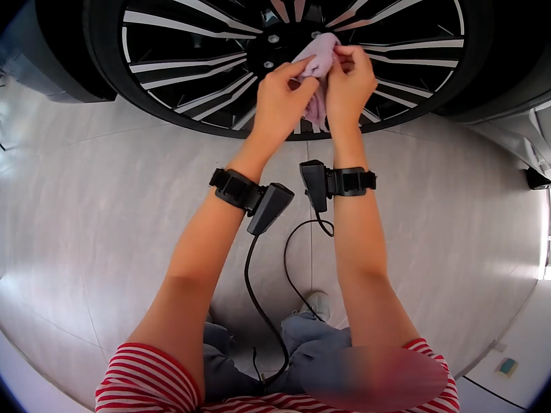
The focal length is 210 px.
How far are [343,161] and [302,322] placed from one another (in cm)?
36.0

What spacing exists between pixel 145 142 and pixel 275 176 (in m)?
0.42

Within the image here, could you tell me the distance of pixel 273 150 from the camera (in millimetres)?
237

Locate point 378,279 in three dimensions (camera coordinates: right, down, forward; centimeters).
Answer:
(13.1, 9.3, 23.6)

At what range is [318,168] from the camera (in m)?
0.27

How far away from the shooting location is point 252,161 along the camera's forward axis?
0.23 meters

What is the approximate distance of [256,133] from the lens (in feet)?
0.77

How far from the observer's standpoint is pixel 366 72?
7.98 inches

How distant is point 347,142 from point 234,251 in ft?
1.39

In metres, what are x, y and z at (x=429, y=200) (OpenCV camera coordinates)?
(0.594, -0.024, 0.661)

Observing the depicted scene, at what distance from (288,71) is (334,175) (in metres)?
0.15

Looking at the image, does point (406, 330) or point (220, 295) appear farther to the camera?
point (220, 295)

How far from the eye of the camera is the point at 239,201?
24.4 cm

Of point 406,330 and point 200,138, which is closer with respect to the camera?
point 406,330

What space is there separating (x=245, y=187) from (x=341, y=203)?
0.439ft

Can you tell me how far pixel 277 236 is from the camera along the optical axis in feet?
1.89

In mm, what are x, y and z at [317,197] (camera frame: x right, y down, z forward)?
(58, -12, 286)

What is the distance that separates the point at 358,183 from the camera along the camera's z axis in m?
0.25

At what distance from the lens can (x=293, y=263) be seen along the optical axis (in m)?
0.57

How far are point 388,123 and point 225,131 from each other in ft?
1.28
